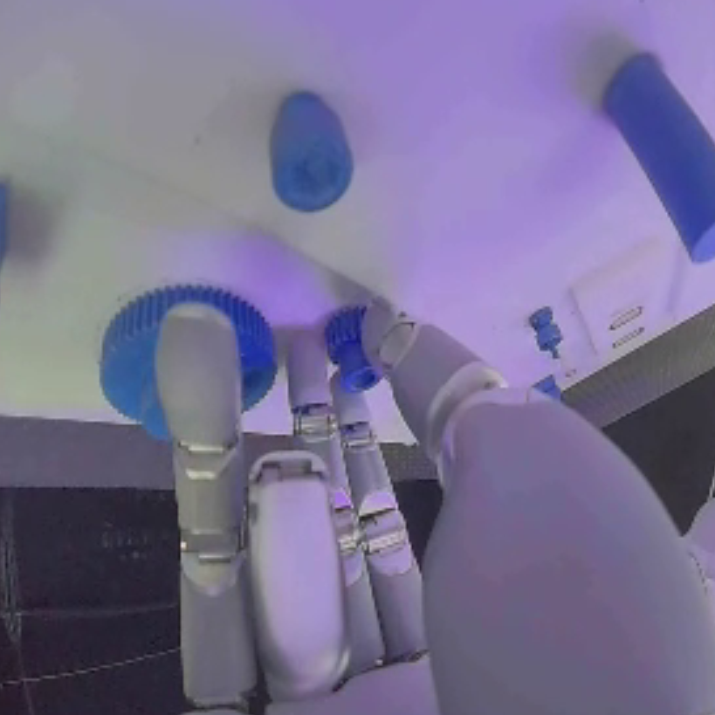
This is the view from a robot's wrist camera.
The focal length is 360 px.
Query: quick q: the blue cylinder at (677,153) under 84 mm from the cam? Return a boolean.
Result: True
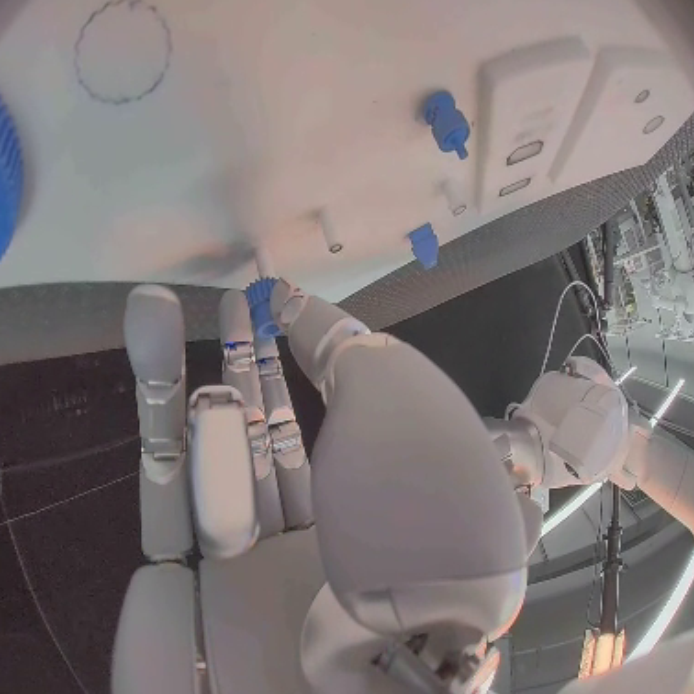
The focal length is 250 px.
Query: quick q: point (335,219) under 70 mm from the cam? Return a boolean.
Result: False
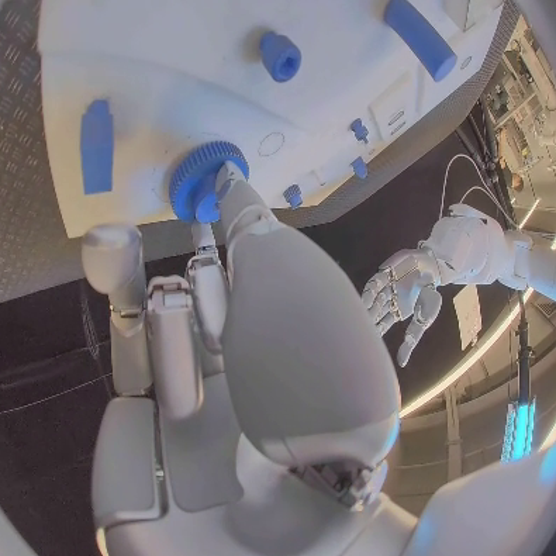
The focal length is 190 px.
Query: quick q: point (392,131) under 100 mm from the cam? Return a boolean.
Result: False
